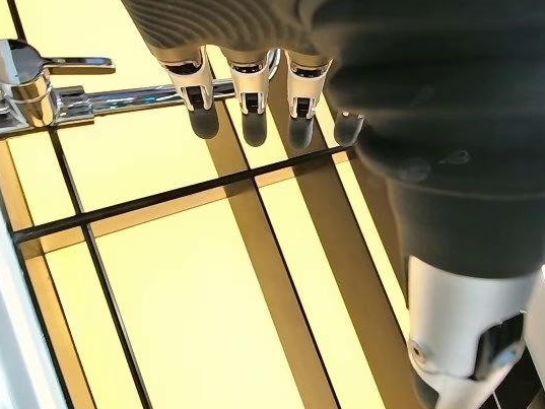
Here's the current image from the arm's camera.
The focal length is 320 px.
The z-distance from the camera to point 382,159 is six centimetres.
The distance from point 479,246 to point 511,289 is one centimetre.
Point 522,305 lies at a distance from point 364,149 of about four centimetres.
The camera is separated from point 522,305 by six centimetres.
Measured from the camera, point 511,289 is six centimetres away.
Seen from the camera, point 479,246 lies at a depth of six centimetres.
